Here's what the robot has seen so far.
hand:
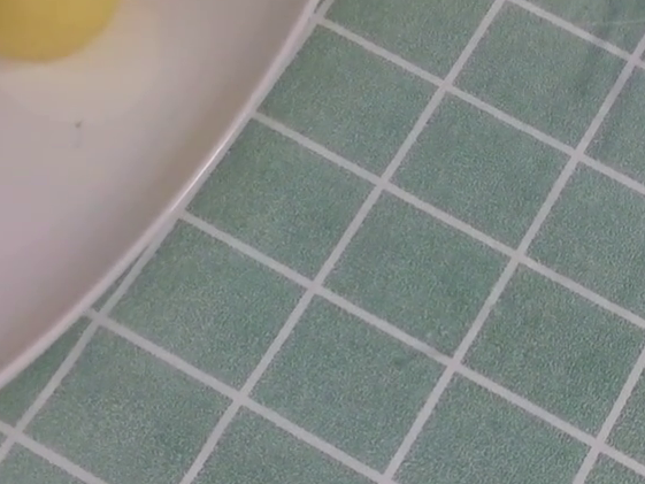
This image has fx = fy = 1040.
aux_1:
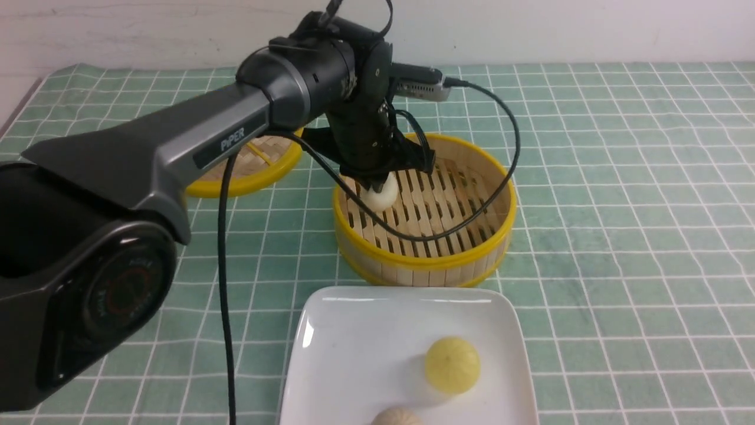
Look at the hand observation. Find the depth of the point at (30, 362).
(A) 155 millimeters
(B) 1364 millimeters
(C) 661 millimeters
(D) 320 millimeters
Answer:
(D)
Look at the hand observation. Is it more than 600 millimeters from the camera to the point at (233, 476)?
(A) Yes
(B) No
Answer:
(B)
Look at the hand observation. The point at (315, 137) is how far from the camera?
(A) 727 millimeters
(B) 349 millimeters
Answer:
(B)
